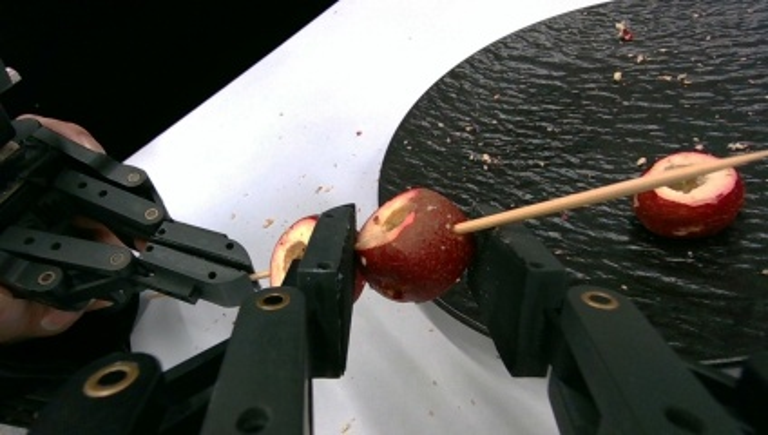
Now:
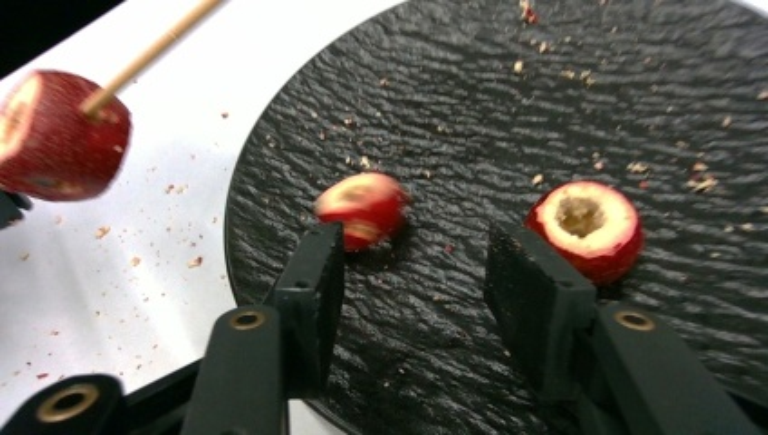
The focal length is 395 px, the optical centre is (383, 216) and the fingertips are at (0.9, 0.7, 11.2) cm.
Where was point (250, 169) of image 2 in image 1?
[394, 165]
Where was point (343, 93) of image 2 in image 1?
[463, 107]
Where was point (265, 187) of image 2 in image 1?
[406, 178]
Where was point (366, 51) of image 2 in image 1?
[481, 74]
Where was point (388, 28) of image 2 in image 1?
[498, 55]
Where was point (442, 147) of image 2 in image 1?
[553, 143]
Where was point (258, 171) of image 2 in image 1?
[399, 167]
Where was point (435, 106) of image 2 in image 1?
[543, 112]
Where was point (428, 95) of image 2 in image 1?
[536, 104]
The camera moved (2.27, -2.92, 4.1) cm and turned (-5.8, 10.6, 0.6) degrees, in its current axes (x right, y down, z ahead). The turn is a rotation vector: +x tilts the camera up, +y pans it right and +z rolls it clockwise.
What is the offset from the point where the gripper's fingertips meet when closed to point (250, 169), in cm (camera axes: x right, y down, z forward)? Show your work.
In image 1: (394, 165)
Lens distortion: small
Without the rotation = (394, 165) rotated by (5.8, -10.6, -0.6) degrees = (319, 123)
Parallax in x = 319 - 250 = 69 px
Pixels from centre = 319 - 383 = -64 px
Depth = (focal length · move right - pixels from centre · move ahead) / parallax = (395 · 2.27 - (-64) · 4.1) / 69 = (896.65 - (-262.4)) / 69 = 1159.05 / 69 = 16.8 cm
Right of the camera = (x - centre x) · depth / focal length = (250 - 383) · 16.8 / 395 = -5.7 cm
Down from the camera = (y - centre y) · depth / focal length = (169 - 216) · 16.8 / 395 = -2.0 cm
From the fingertips = (right, down, depth) - fingertips = (-5.7, -2.0, 16.8) - (0.9, 0.7, 11.2) = (-6.6, -2.7, 5.6) cm
Would closing now pinch that exact spot? no
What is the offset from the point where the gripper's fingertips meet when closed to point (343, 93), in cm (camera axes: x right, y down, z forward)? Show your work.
In image 1: (463, 107)
Lens distortion: small
Without the rotation = (463, 107) rotated by (5.8, -10.6, -0.6) degrees = (389, 65)
Parallax in x = 389 - 343 = 46 px
Pixels from centre = 389 - 383 = 6 px
Depth = (focal length · move right - pixels from centre · move ahead) / parallax = (395 · 2.27 - 6 · 4.1) / 46 = (896.65 - 24.6) / 46 = 872.05 / 46 = 19.0 cm
Right of the camera = (x - centre x) · depth / focal length = (343 - 383) · 19.0 / 395 = -1.9 cm
Down from the camera = (y - centre y) · depth / focal length = (93 - 216) · 19.0 / 395 = -5.9 cm
From the fingertips = (right, down, depth) - fingertips = (-1.9, -5.9, 19.0) - (0.9, 0.7, 11.2) = (-2.8, -6.6, 7.8) cm
Would closing now pinch that exact spot? no
